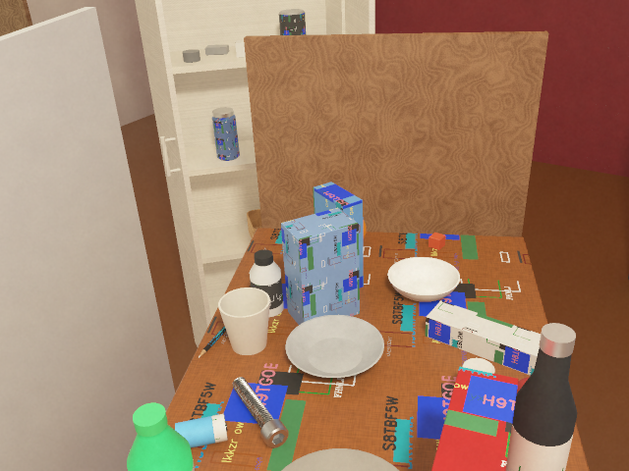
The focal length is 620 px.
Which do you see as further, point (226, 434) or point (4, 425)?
point (4, 425)

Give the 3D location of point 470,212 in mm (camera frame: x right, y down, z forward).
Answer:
(320, -47, 1268)

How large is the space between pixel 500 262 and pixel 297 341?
1.399 ft

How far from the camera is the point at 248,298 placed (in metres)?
0.94

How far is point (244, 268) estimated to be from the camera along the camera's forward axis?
1138 millimetres

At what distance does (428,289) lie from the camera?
41.04 inches

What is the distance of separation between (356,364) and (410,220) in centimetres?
48.7

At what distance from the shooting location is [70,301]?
106.6 cm

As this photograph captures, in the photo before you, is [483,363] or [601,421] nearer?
[483,363]

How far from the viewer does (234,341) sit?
91.1cm

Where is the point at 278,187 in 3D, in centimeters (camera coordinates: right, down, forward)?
(-7.6, -10.1, 130.9)

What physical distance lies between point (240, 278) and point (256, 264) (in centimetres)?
14.7

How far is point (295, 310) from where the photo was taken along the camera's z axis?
97.6cm

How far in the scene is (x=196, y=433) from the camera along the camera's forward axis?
754 millimetres

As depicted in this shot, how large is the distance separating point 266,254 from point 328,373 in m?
0.22

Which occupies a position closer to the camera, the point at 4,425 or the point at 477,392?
the point at 477,392

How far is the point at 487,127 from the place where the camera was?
1176mm
